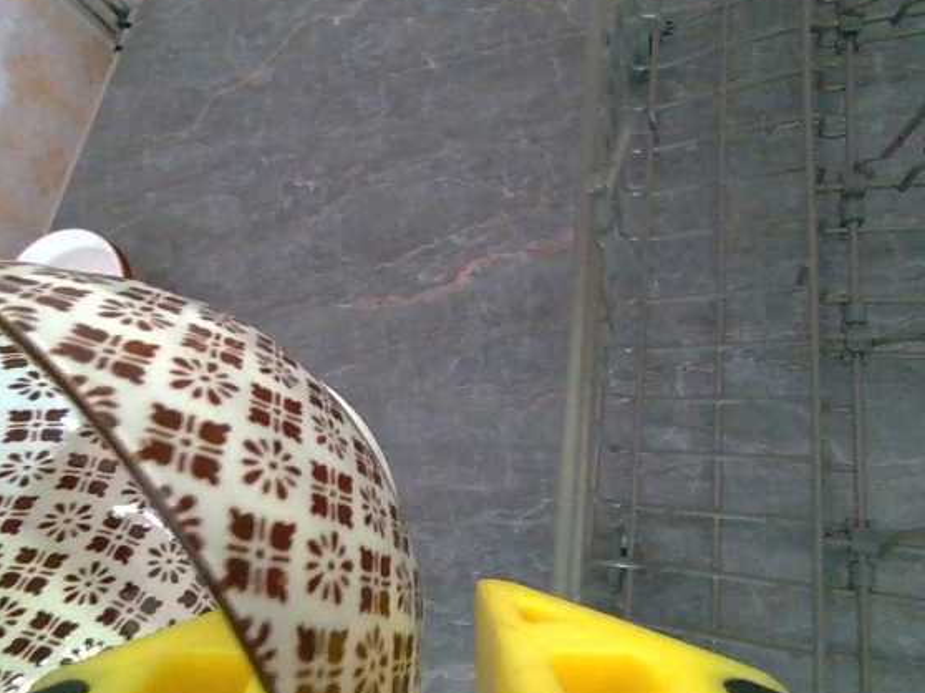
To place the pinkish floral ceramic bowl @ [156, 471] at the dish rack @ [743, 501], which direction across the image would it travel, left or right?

right

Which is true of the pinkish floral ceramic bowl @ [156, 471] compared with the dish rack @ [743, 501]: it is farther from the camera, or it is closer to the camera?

closer

